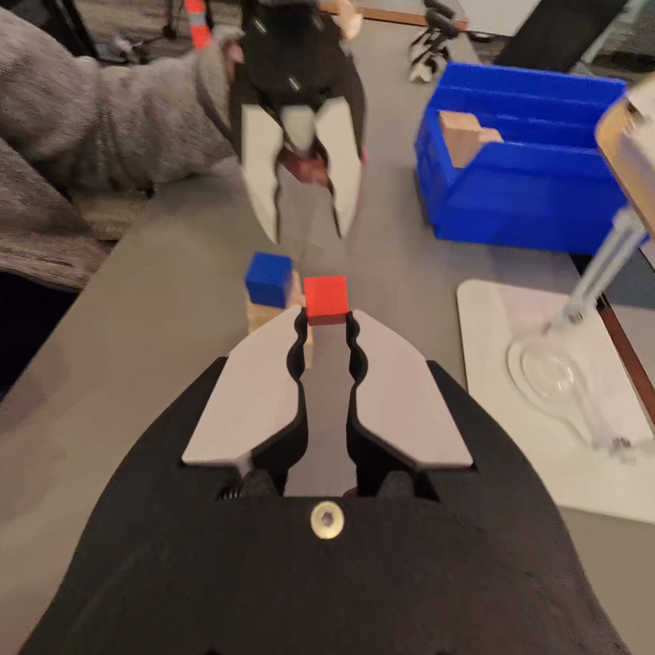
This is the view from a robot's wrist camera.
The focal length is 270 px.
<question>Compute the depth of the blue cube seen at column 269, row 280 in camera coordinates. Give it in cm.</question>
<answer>~17.1 centimeters</answer>
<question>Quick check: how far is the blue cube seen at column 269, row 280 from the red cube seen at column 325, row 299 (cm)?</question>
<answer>~5.5 centimeters</answer>
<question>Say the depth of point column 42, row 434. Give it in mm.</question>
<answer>~218 millimeters</answer>
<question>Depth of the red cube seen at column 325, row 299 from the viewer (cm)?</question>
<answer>~13.1 centimeters</answer>
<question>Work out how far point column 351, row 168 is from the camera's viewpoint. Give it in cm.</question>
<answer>~20.9 centimeters</answer>
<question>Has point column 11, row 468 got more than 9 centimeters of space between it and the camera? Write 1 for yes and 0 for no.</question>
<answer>1</answer>
